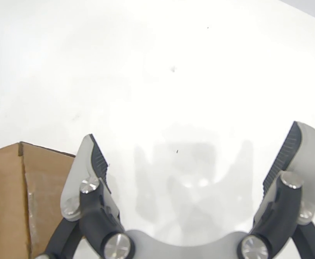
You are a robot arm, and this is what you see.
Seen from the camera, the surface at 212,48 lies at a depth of 23.9 centimeters.
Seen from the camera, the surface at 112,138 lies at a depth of 22.9 centimeters.
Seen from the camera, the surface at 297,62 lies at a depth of 21.0 centimeters.
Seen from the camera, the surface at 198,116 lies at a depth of 21.6 centimeters.
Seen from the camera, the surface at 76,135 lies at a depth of 24.0 centimeters.
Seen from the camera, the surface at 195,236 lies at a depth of 18.2 centimeters.
